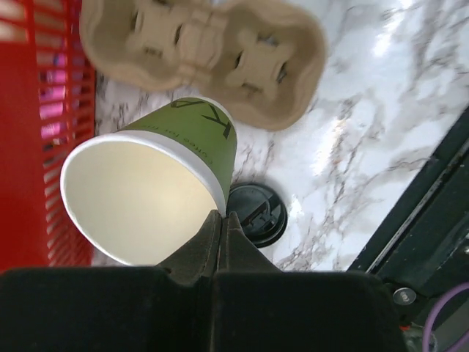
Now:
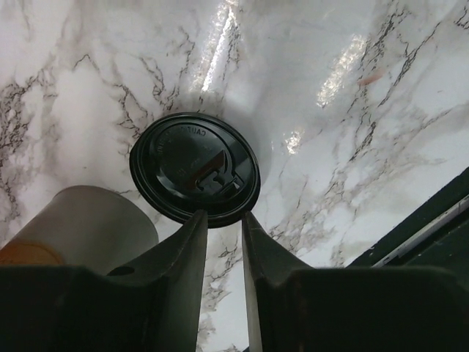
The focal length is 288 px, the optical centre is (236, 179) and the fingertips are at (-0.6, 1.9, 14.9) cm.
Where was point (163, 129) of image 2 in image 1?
[233, 191]
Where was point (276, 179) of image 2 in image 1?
[295, 217]
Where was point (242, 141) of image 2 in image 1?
[276, 195]
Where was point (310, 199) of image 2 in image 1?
[315, 228]
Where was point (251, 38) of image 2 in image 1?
[279, 146]
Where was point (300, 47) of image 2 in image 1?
[302, 148]
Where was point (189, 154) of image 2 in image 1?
[246, 204]
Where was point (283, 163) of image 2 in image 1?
[298, 207]
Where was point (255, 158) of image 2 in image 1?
[283, 204]
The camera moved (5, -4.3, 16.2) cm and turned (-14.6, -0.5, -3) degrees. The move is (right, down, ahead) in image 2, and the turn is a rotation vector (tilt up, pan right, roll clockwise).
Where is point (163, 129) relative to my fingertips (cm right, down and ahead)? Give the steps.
Match in image 1: (233, 191)
Lens distortion: small
Without the rotation = (233, 191) rotated by (14.6, 0.5, 3) degrees = (237, 117)
Parallax in x = 237 - 163 = 74 px
Pixels from centre = 237 - 236 = 1 px
Depth = (focal length × move right - pixels from centre × move ahead) / parallax = (288 × 5 - 1 × 16.2) / 74 = (1440 - 16.2) / 74 = 1423.8 / 74 = 19.2 cm
Right of the camera = (x - centre x) × depth / focal length = (163 - 236) × 19.2 / 288 = -4.9 cm
Down from the camera = (y - centre y) × depth / focal length = (129 - 179) × 19.2 / 288 = -3.3 cm
From the fingertips = (right, down, depth) - fingertips = (-4.9, -3.3, 19.2) - (-0.6, 1.9, 14.9) = (-4.3, -5.2, 4.3) cm
Between the fingers? no
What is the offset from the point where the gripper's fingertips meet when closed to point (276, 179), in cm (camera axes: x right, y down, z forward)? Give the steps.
Match in image 1: (295, 217)
Lens distortion: small
Without the rotation = (295, 217) rotated by (14.6, 0.5, 3) degrees = (297, 146)
Parallax in y = 146 - 179 = -33 px
Pixels from centre = 146 - 179 = -33 px
Depth = (focal length × move down - pixels from centre × move ahead) / parallax = (288 × (-4.3) - (-33) × 16.2) / (-33) = (-1238.4 - (-534.6)) / (-33) = -703.8 / (-33) = 21.3 cm
Right of the camera = (x - centre x) × depth / focal length = (276 - 236) × 21.3 / 288 = 3.0 cm
Down from the camera = (y - centre y) × depth / focal length = (179 - 179) × 21.3 / 288 = 0.0 cm
From the fingertips = (right, down, depth) - fingertips = (3.0, 0.0, 21.3) - (-0.6, 1.9, 14.9) = (3.6, -1.9, 6.4) cm
Between the fingers? no
